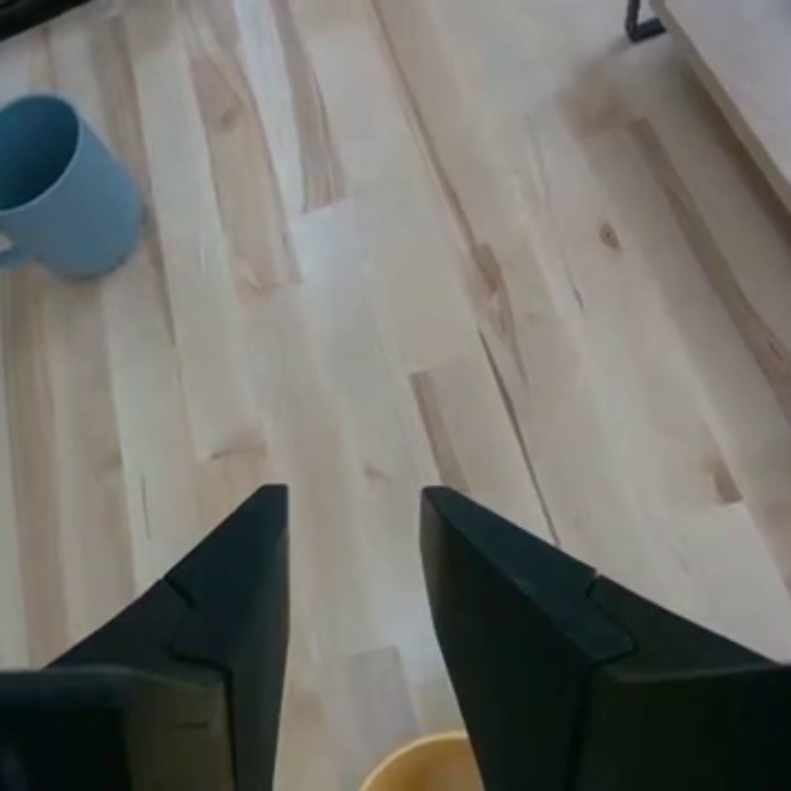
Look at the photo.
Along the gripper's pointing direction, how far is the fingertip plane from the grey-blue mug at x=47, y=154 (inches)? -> 15
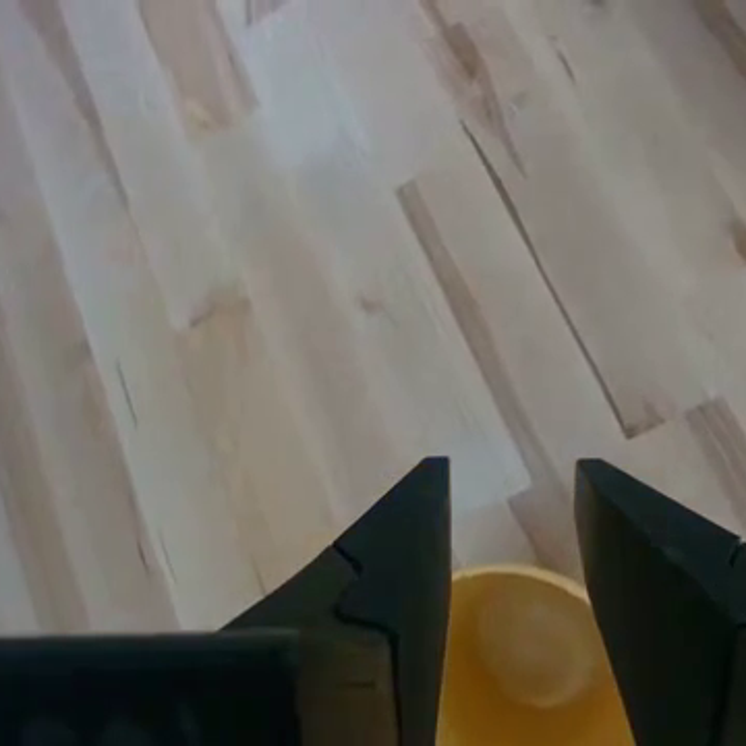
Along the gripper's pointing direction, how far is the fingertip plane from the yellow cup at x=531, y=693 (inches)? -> 5
